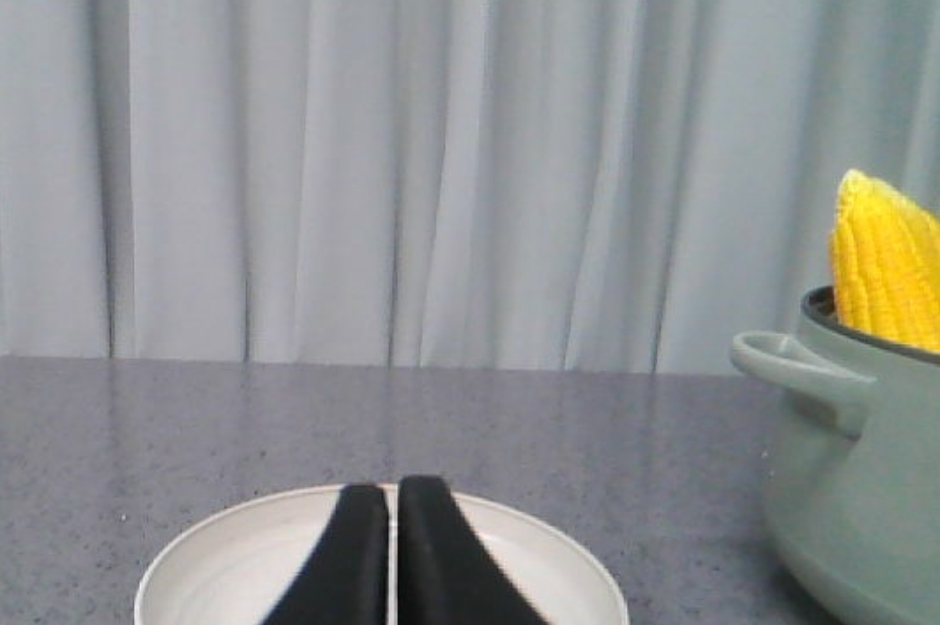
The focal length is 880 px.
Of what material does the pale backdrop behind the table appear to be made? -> The backdrop appears to be made of fabric.
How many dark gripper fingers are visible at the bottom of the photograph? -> Two gripper fingers.
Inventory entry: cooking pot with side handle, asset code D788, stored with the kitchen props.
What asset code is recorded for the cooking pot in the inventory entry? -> The asset code recorded for the cooking pot is D788.
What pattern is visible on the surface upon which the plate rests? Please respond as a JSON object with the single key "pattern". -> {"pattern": "speckled"}
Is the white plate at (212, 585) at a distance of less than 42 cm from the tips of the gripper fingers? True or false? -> True
